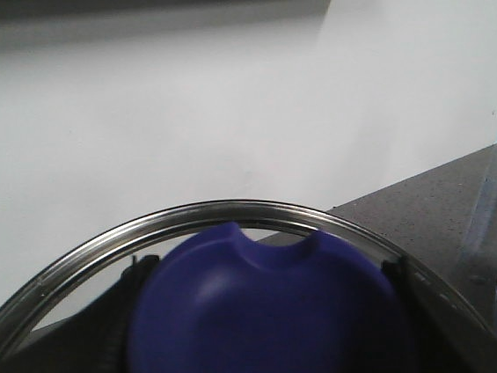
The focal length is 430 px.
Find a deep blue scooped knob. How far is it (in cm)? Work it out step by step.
Location: (237, 315)
Opposite edges: (136, 308), (401, 308)
Size in the image = 401 - 136 = 265 px
Actual size ≈ 5.4 cm
Depth = focal length * actual size / size in the image = 430 * 5.4 / 265 = 8.8 cm
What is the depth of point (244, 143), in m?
0.452
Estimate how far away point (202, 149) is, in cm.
42.6
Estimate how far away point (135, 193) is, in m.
0.405
